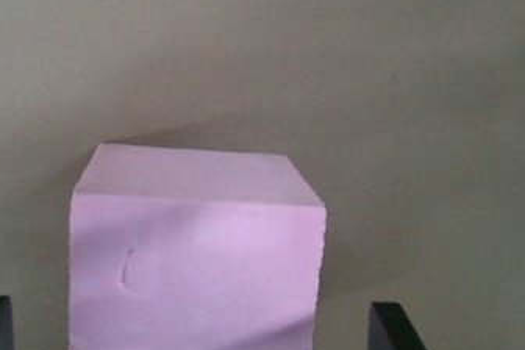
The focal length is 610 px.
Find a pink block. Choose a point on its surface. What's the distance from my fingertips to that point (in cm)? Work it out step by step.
Where the fingertips would meet: at (191, 331), depth ~ 16.4 cm
Pink block: at (196, 250), depth ~ 14.2 cm
Ahead = object depth - fingertip depth = 14.2 - 16.4 = -2.2 cm
Right of the fingertips ~ 0.2 cm
Down from the fingertips ~ -2.7 cm
Straight-line distance = sqrt(ahead**2 + right**2 + down**2) = sqrt((-2.2)**2 + 0.2**2 + (-2.7)**2) = 3.5 cm
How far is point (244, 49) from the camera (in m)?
0.195
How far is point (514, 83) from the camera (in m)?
0.213
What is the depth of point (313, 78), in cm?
20.1
